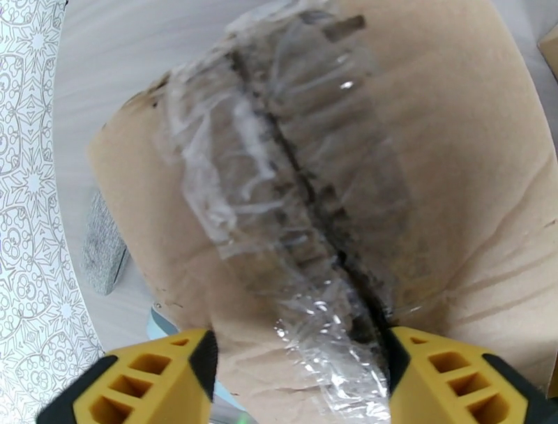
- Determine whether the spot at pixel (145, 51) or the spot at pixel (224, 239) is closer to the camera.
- the spot at pixel (224, 239)
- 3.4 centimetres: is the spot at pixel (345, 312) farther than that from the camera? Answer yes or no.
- yes
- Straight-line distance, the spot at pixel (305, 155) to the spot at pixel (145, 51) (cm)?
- 26.4 centimetres
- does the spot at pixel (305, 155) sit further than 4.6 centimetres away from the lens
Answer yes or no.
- yes
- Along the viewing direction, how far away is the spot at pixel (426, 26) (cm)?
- 5.5 centimetres
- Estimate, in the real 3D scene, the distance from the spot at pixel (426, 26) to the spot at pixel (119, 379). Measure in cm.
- 11.4 centimetres
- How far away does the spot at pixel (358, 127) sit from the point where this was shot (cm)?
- 6.4 centimetres
